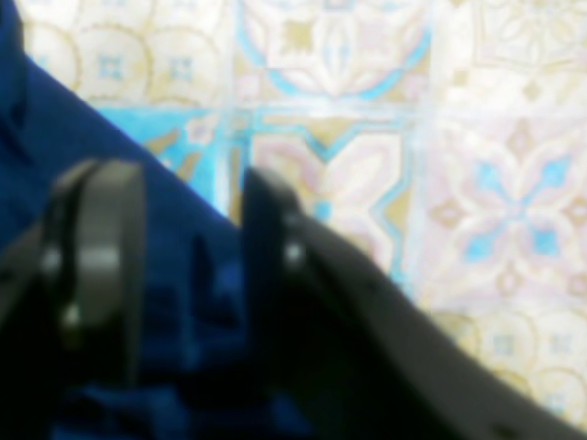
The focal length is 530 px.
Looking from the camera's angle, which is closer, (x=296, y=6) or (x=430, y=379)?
(x=430, y=379)

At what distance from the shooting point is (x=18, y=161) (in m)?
0.170

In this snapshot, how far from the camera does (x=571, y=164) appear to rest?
0.895ft

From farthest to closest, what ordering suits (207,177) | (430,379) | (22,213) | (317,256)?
1. (207,177)
2. (22,213)
3. (317,256)
4. (430,379)

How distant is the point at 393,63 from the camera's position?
242 millimetres

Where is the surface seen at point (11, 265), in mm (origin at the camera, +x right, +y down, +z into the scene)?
(-46, 8, 80)

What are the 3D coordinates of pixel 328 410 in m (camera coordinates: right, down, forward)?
(0.005, 0.030, 0.086)

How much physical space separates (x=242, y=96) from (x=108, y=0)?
0.066 meters

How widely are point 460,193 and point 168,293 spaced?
140 millimetres

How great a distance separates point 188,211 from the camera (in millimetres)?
192

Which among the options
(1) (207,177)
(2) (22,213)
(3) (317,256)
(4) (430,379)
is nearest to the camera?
(4) (430,379)

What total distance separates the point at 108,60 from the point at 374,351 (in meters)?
0.175

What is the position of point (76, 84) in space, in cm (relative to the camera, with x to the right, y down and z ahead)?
(-8.6, -5.4, 20.0)

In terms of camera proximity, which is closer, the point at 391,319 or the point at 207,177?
the point at 391,319

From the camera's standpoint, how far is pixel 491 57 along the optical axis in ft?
0.842

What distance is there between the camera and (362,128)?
240 millimetres

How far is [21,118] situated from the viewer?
177mm

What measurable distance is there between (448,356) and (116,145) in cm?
15.8

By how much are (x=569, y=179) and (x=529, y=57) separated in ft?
0.190

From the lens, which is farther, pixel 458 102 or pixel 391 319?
pixel 458 102

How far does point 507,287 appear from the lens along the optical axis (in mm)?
267

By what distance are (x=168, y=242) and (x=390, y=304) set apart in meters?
0.120

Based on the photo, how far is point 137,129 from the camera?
209mm
